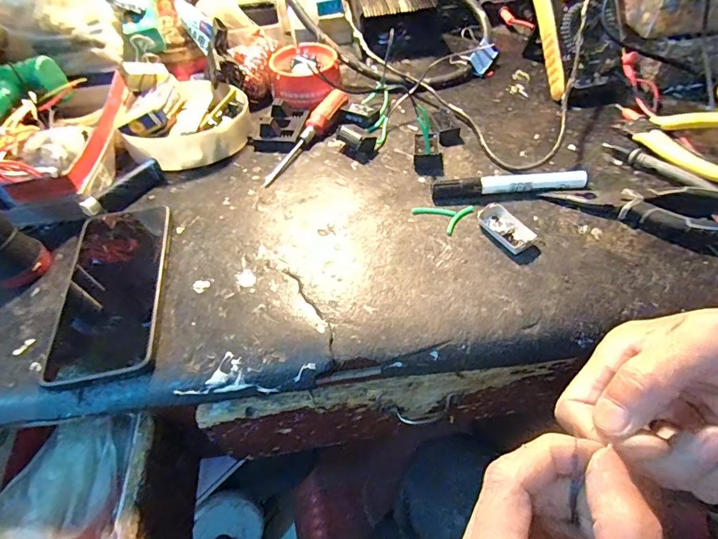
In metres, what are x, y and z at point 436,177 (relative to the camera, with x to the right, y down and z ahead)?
(0.076, -0.090, 0.409)

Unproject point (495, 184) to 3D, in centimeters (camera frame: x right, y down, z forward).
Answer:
(12.4, -7.7, 37.8)

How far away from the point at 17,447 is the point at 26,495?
4.4cm

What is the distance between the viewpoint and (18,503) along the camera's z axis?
1.059 ft

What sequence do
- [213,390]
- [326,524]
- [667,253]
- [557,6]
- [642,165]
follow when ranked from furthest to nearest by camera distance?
[326,524]
[557,6]
[642,165]
[667,253]
[213,390]

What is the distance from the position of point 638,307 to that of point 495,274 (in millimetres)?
104

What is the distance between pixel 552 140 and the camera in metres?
0.438

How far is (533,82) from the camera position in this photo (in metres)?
0.512

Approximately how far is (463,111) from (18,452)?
0.540 m

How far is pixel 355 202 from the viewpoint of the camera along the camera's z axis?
38.9 centimetres

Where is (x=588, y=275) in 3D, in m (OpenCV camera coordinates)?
(0.180, 0.004, 0.328)

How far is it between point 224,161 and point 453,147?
0.242 meters

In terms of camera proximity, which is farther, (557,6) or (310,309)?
(557,6)

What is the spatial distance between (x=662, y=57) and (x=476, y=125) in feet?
0.713

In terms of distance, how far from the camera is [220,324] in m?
0.316

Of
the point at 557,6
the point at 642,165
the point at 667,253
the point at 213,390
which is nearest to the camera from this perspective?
the point at 213,390

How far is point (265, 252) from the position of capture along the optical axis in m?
0.354

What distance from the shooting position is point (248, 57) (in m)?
0.484

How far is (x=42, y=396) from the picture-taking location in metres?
0.294

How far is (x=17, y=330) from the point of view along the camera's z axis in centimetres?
32.6

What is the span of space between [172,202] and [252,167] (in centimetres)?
8.7

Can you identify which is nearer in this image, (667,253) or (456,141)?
(667,253)
